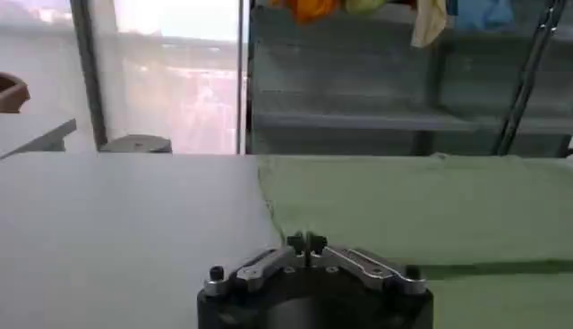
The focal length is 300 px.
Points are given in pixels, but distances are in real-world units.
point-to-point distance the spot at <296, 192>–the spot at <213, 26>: 124 cm
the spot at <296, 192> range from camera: 37 cm
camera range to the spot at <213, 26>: 134 cm
